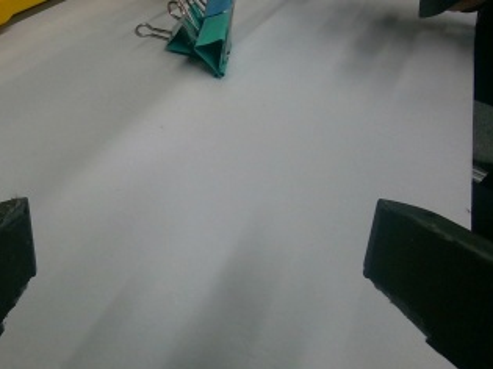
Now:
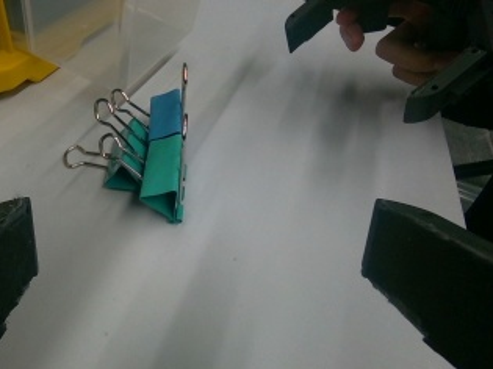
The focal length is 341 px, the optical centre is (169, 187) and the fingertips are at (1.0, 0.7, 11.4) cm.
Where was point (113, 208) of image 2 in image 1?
[169, 65]
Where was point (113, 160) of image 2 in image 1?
[176, 19]
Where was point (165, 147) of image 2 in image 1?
[217, 18]
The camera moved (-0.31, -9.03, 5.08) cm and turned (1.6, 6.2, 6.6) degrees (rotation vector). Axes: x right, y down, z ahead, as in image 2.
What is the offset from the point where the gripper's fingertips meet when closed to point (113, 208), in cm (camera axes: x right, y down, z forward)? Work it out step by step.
Match in image 1: (169, 65)
Lens distortion: small
With the camera's turn undone = (169, 65) rotated by (-1.6, -6.2, -6.6) degrees = (119, 78)
Parallax in y = 78 − 208 = -130 px
Pixels from centre = 78 − 187 = -109 px
Depth = (focal length × move down − pixels from centre × move ahead) / parallax = (341 × (-9.03) − (-109) × 5.08) / (-130) = (-3079.23 − (-553.72)) / (-130) = -2525.51 / (-130) = 19.4 cm
Right of the camera = (x − centre x) × depth / focal length = (113 − 169) × 19.4 / 341 = -3.2 cm
Down from the camera = (y − centre y) × depth / focal length = (208 − 187) × 19.4 / 341 = 1.2 cm
Offset = (right, down, depth) − fingertips = (-3.2, 1.2, 19.4) − (1.0, 0.7, 11.4) = (-4.2, 0.5, 8.0) cm
Would closing now pinch that exact spot? no
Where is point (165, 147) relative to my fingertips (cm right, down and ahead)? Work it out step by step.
Match in image 1: (217, 18)
Lens distortion: small
With the camera's turn undone = (217, 18) rotated by (-1.6, -6.2, -6.6) degrees = (161, 29)
Parallax in y = 29 − 147 = -118 px
Pixels from centre = 29 − 187 = -158 px
Depth = (focal length × move down − pixels from centre × move ahead) / parallax = (341 × (-9.03) − (-158) × 5.08) / (-118) = (-3079.23 − (-802.64)) / (-118) = -2276.59 / (-118) = 19.3 cm
Right of the camera = (x − centre x) × depth / focal length = (165 − 169) × 19.3 / 341 = -0.2 cm
Down from the camera = (y − centre y) × depth / focal length = (147 − 187) × 19.3 / 341 = -2.3 cm
Offset = (right, down, depth) − fingertips = (-0.2, -2.3, 19.3) − (1.0, 0.7, 11.4) = (-1.2, -3.0, 7.9) cm
Would closing now pinch that exact spot? no
